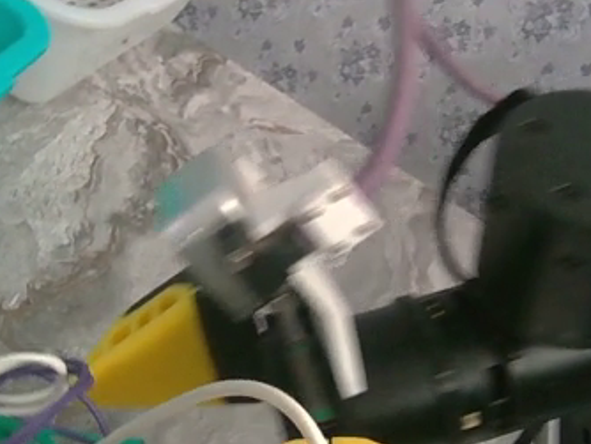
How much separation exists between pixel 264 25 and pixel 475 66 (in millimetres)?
204

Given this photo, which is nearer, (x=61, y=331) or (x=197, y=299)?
(x=197, y=299)

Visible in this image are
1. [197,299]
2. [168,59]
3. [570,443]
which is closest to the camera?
[197,299]

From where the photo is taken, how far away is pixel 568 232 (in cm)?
17.5

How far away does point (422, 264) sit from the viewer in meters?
0.549

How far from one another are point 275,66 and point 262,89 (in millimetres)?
87

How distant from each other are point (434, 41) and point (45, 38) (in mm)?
382

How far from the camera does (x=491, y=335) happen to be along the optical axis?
226 mm

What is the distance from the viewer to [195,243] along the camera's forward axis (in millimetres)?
191

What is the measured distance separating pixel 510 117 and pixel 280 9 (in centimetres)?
49.7

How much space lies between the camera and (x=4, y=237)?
39.1cm

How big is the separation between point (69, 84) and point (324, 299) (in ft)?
1.100

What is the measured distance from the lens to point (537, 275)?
190 mm

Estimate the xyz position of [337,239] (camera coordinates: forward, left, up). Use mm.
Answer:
(192, -12, -5)

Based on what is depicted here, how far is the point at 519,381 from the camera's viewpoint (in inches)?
8.88

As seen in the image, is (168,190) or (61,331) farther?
(61,331)

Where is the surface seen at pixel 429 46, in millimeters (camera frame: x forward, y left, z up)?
(634, -123, 161)

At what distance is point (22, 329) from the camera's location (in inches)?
14.14

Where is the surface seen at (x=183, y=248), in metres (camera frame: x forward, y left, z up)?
(0.192, 0.031, -0.007)

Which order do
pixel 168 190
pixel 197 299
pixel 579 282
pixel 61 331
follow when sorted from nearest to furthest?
pixel 579 282 < pixel 168 190 < pixel 197 299 < pixel 61 331

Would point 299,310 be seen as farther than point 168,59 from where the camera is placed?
No

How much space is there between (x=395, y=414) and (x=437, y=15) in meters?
0.479

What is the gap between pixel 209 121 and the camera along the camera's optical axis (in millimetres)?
547
